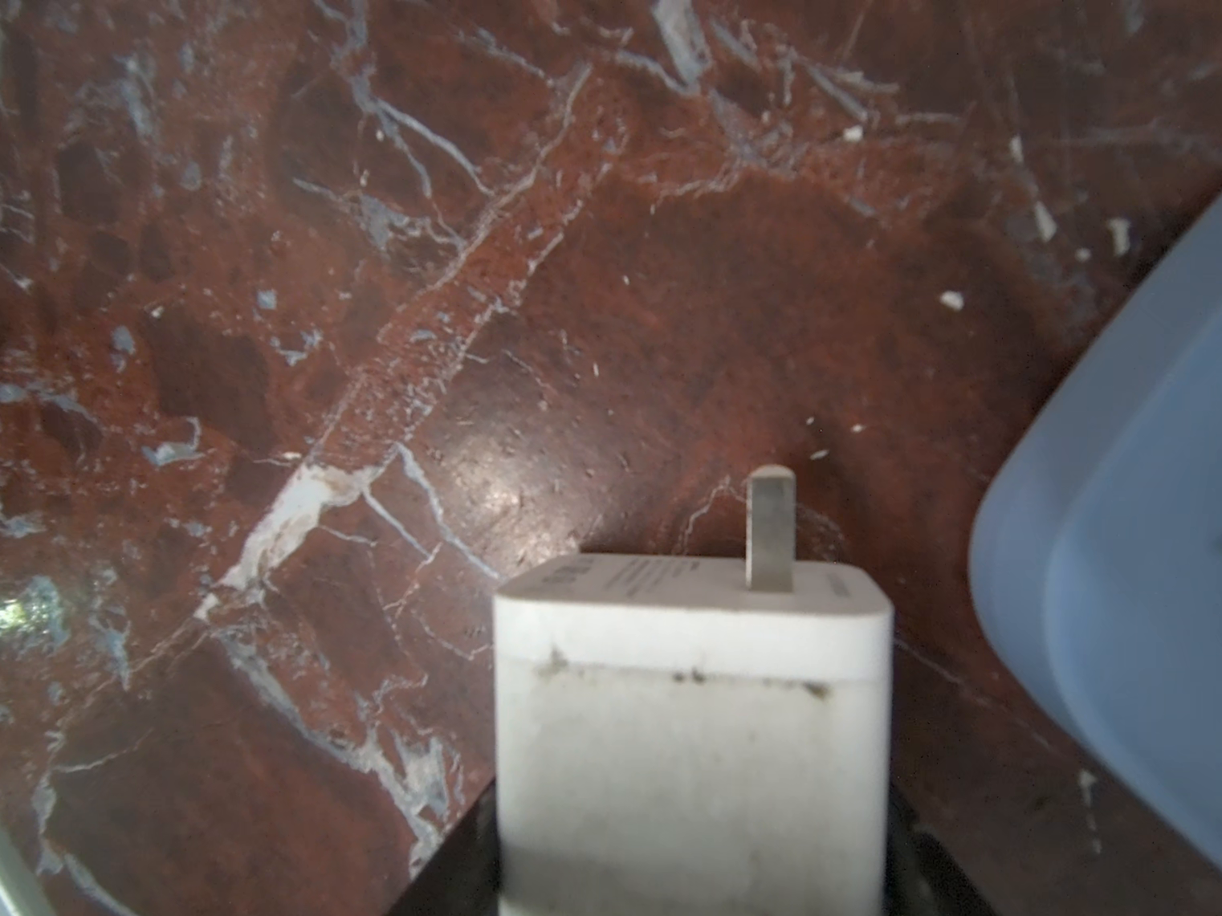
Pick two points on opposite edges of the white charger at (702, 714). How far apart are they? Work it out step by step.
Real size: about 5.1 cm
Edges: (496, 714), (889, 714)
Size in pixels = 889 - 496 = 393 px
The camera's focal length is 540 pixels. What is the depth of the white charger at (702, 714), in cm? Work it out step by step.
Depth = focal length * real size / size in pixels = 540 * 5.1 / 393 = 7.0 cm
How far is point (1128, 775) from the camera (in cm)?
6.3
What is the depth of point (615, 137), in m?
0.098
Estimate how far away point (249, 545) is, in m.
0.117
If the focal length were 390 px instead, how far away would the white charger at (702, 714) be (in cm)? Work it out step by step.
Depth = focal length * real size / size in pixels = 390 * 5.1 / 393 = 5.1 cm
